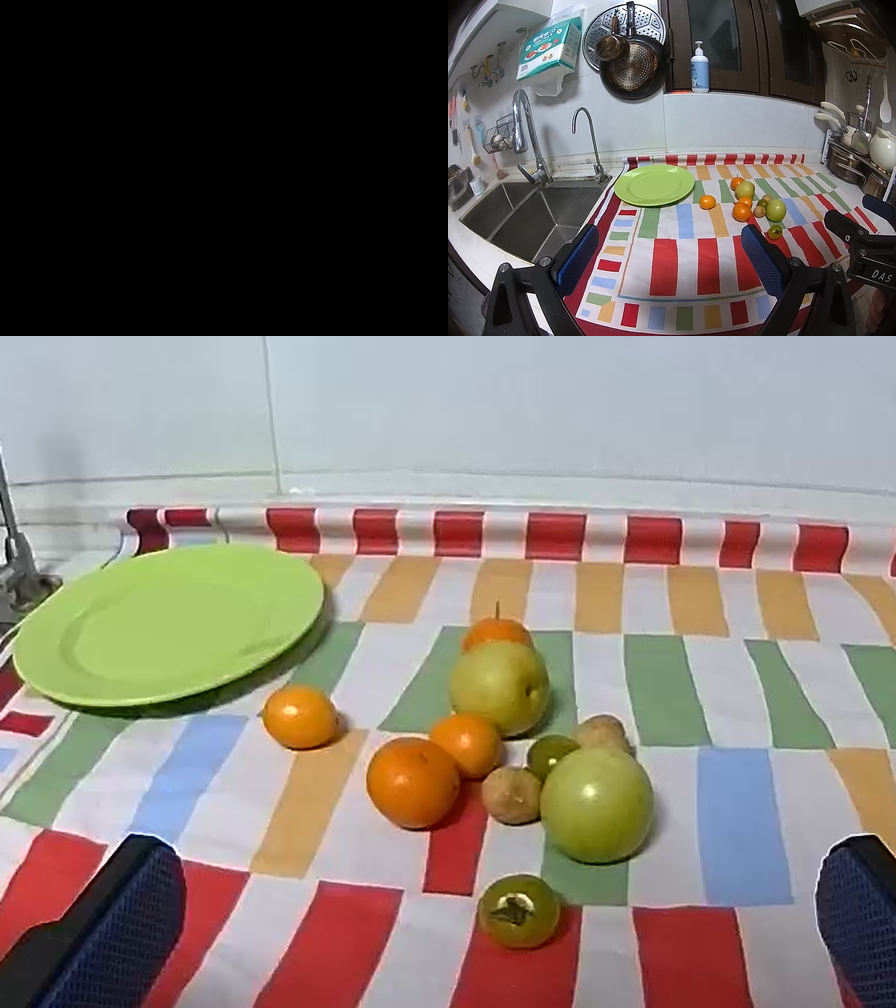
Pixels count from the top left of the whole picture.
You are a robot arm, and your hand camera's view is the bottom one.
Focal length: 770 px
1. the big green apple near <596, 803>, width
About 4.7 centimeters, judging by the image.
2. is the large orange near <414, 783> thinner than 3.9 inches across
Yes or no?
yes
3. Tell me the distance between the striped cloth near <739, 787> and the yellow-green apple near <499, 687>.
Just about 12.7 centimeters.
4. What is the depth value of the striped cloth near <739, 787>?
The camera is 35.3 centimeters from the striped cloth near <739, 787>.
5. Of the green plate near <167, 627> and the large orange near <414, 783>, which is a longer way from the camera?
I'd go with the green plate.
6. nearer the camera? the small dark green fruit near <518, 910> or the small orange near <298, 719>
The small dark green fruit, I think.
